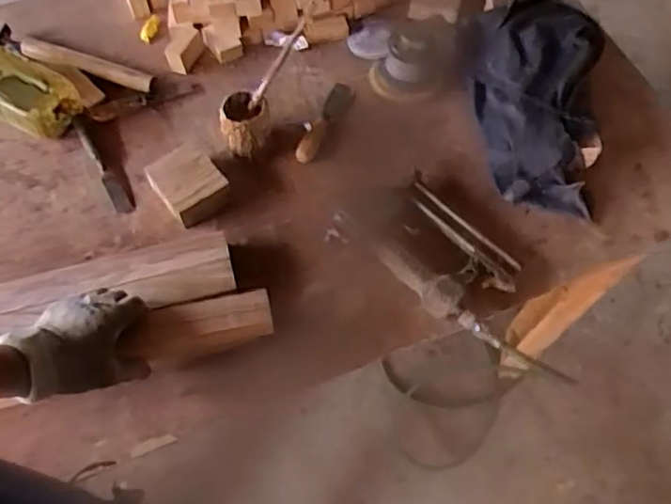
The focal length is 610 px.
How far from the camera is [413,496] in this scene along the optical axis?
140.4 centimetres

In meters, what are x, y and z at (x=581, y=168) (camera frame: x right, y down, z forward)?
(0.356, -0.120, 0.890)

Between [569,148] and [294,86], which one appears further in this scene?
[294,86]

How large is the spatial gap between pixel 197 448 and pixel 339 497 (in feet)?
1.12

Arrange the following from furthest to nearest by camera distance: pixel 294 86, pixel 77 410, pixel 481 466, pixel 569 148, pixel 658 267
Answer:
pixel 658 267 → pixel 481 466 → pixel 294 86 → pixel 569 148 → pixel 77 410

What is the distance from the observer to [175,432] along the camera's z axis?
73.2 centimetres

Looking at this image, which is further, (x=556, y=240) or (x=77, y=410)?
(x=556, y=240)

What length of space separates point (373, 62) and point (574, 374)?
100.8 cm

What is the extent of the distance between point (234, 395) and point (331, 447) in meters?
0.74

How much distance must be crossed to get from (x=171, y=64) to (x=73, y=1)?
0.25 metres

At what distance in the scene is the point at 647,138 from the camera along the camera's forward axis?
3.096 ft

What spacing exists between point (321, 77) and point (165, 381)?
0.53 meters

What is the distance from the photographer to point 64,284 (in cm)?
76.5

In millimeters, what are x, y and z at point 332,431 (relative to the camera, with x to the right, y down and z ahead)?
(-8, 423, 1453)

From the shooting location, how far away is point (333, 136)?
0.93 meters

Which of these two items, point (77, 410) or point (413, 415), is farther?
point (413, 415)

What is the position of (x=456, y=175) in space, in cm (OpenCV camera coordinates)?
(18.2, -11.6, 92.8)

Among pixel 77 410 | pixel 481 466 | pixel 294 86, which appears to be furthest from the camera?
pixel 481 466

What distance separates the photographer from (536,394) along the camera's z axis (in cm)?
153.0

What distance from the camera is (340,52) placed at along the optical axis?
100.9cm

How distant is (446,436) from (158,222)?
0.94 metres

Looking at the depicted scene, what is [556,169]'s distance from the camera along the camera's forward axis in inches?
35.03

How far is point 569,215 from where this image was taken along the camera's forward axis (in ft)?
2.85
